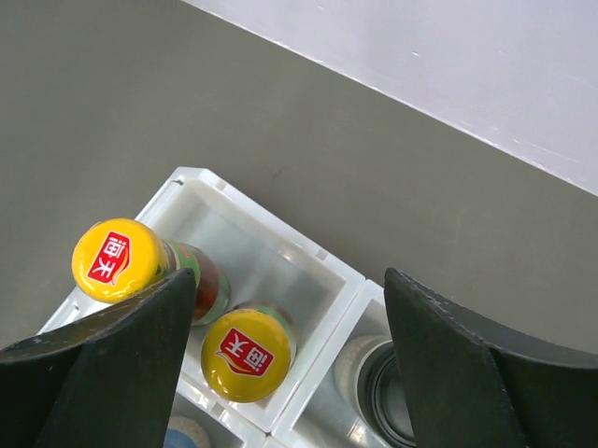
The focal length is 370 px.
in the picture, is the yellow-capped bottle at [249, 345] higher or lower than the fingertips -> In the picture, the yellow-capped bottle at [249, 345] appears lower than the fingertips.
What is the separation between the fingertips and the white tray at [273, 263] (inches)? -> About 7.2 inches from the white tray at [273, 263].
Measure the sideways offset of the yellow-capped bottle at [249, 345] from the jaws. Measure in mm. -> Something like 21 millimeters left.
